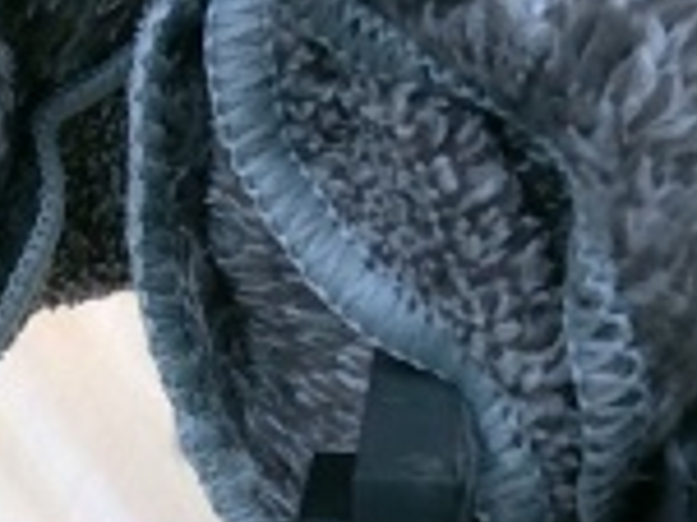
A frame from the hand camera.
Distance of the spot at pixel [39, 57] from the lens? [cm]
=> about 11.4 centimeters
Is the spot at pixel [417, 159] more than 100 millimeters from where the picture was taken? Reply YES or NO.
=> NO
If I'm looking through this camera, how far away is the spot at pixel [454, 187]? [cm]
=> about 8.4 centimeters
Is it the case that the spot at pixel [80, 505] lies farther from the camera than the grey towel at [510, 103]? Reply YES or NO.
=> YES
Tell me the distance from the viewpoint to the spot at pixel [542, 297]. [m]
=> about 0.084 meters
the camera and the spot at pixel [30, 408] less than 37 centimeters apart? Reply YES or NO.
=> YES
